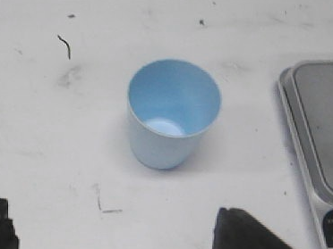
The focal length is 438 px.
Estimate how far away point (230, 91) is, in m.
0.451
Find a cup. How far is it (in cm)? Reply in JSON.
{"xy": [173, 114], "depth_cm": 41.4}
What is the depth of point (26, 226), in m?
0.368
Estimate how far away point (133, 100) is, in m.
0.374
